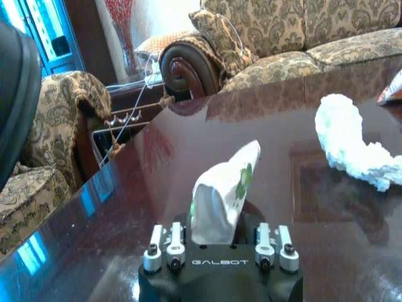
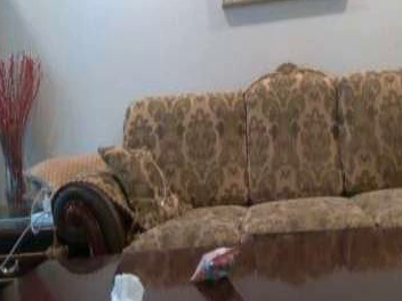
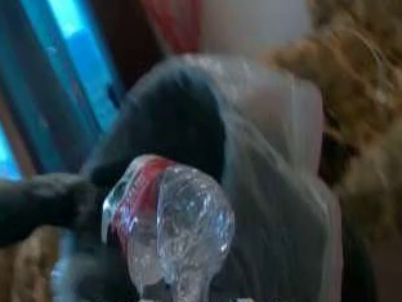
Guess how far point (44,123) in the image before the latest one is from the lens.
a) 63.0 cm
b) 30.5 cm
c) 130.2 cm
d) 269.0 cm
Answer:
d)
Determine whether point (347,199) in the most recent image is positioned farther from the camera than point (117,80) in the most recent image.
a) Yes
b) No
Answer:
b)
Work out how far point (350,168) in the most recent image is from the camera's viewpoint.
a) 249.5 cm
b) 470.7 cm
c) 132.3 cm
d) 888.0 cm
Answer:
c)
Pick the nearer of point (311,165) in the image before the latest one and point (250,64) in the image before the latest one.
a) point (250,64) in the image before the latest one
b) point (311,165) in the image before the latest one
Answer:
b)
